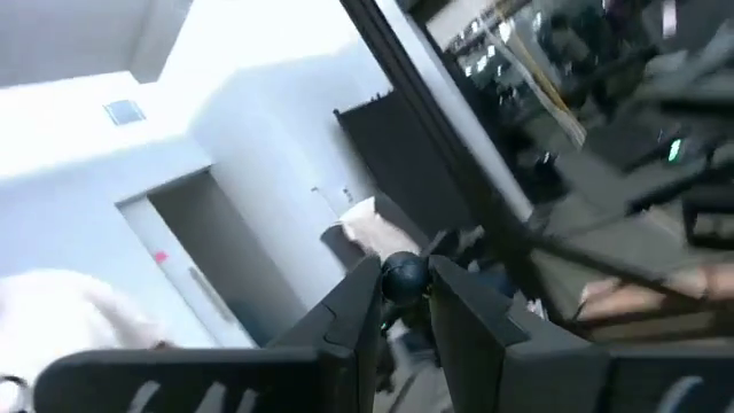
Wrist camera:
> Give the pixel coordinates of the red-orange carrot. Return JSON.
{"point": null}
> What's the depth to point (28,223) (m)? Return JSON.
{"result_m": 2.37}
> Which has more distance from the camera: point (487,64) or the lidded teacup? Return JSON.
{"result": null}
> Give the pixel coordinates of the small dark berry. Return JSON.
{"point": [404, 277]}
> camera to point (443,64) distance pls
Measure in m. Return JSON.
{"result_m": 3.50}
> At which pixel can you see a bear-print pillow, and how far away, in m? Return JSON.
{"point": null, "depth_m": null}
